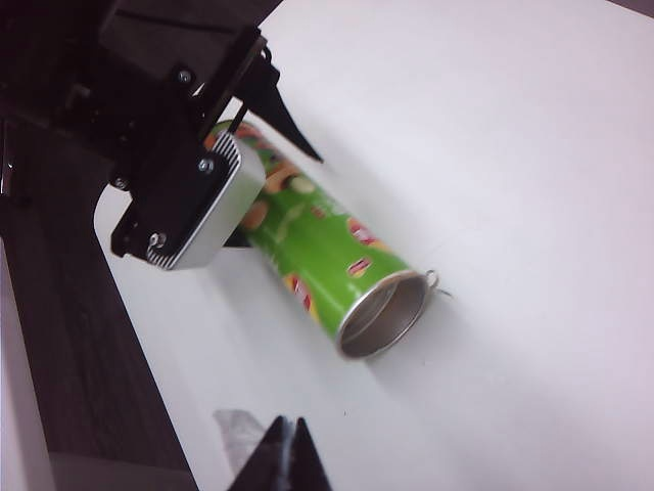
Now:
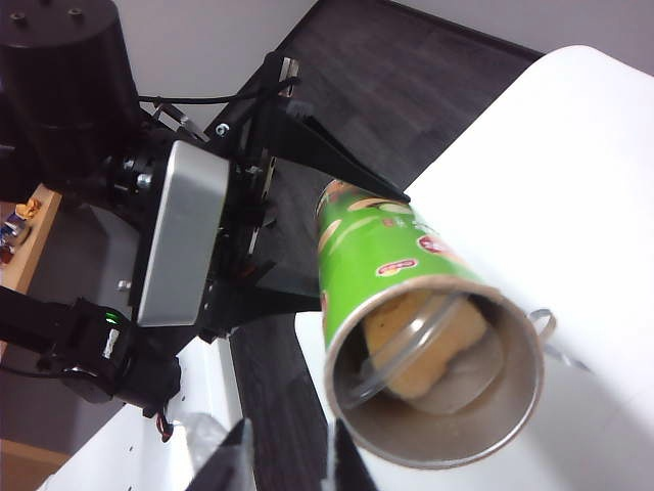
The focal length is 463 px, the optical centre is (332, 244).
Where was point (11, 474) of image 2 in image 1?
out of view
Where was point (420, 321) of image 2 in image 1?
moved
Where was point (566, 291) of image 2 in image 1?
[386, 153]
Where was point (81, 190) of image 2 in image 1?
moved
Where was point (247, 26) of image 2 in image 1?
out of view
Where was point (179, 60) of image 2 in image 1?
out of view
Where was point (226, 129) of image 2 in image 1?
moved
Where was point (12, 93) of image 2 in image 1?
moved
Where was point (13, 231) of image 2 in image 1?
out of view
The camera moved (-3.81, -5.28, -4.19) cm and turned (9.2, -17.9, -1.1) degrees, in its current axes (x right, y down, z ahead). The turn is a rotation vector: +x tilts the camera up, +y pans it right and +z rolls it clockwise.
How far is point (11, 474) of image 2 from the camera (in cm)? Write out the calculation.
Same point in image 1: out of view, so can't triangulate
Estimated depth ≈ 139.8 cm
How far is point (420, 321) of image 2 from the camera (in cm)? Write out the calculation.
Same point in image 1: it moved, so can't triangulate
Estimated depth ≈ 16.0 cm
